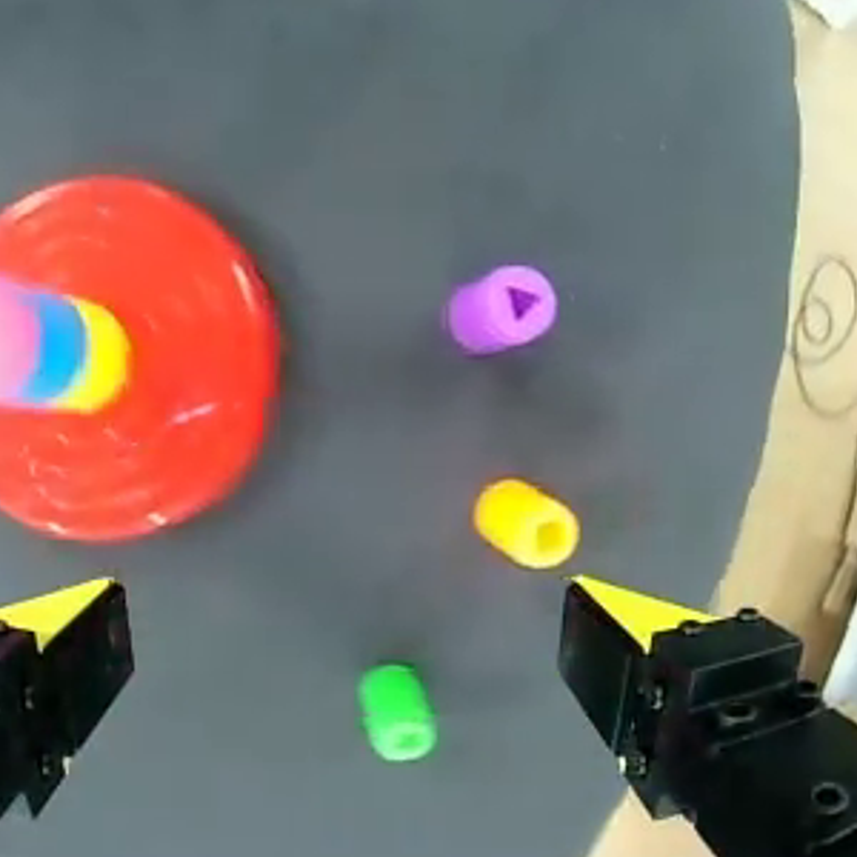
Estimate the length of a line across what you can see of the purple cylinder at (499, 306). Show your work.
Actual size ≈ 3.1 cm
Endpoints: (484, 275), (518, 344)
Apparent size = sqrt((518 - 484)^2 + (344 - 275)^2) = 77 px
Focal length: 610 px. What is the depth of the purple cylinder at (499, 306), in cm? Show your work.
Depth = focal length * actual size / apparent size = 610 * 3.1 / 77 = 24.6 cm
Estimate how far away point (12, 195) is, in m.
0.267
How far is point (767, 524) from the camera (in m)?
1.106
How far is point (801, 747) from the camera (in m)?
0.049
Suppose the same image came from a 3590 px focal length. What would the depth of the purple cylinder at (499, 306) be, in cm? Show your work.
Depth = focal length * actual size / apparent size = 3590 * 3.1 / 77 = 144.5 cm
